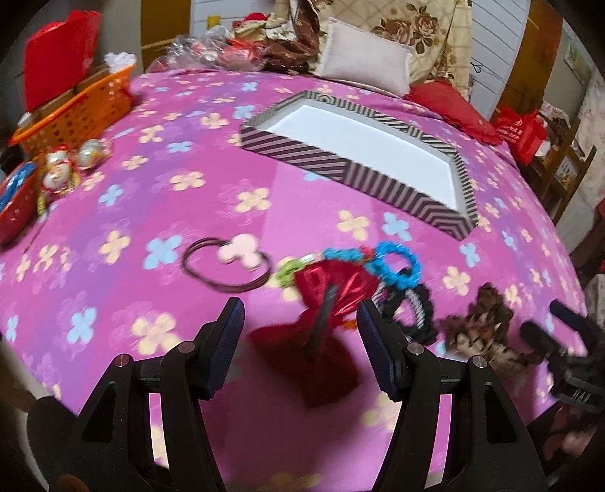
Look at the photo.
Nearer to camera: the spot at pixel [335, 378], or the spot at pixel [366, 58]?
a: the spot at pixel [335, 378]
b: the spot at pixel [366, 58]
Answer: a
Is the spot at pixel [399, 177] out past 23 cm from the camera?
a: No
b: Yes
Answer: b
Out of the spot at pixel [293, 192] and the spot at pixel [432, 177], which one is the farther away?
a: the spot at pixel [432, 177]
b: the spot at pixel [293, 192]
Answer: a
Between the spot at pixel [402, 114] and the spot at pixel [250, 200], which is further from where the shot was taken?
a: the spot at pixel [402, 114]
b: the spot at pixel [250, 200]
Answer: a
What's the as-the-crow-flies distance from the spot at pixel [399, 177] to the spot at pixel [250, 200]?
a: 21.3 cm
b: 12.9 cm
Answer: a
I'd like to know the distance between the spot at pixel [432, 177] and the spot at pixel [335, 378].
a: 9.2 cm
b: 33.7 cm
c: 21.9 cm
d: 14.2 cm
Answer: b
